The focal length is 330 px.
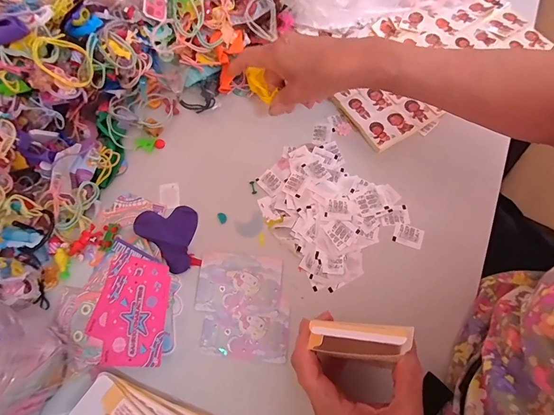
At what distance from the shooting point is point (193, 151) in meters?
0.412

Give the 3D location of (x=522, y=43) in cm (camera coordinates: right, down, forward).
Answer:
(33.6, -22.4, 45.4)

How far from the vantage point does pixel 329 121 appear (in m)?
0.423

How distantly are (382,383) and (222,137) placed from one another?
0.323 m

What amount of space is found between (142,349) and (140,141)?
0.240m

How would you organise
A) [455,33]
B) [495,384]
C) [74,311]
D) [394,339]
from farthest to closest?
[455,33] > [74,311] > [495,384] > [394,339]

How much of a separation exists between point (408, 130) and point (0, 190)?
0.462m

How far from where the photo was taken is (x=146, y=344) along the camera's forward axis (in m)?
0.323

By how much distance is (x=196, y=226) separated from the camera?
38.0 cm

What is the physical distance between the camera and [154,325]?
12.94 inches

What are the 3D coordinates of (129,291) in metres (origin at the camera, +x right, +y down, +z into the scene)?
(-0.153, 0.087, 0.343)

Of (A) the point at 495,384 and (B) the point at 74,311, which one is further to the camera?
(B) the point at 74,311

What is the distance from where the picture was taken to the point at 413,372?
9.85 inches

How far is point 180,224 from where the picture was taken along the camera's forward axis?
0.378 m

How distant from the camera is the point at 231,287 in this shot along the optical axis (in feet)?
1.159

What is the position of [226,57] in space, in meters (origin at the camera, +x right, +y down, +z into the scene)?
(-0.062, -0.187, 0.413)

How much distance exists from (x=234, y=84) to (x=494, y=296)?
0.387 metres

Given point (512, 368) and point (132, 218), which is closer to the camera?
point (512, 368)

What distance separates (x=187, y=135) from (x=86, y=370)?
0.912ft

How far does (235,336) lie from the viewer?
33.9 centimetres

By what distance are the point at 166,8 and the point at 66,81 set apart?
151 millimetres

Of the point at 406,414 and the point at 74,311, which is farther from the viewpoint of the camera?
the point at 74,311

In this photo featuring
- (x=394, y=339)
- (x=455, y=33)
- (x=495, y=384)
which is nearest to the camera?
(x=394, y=339)
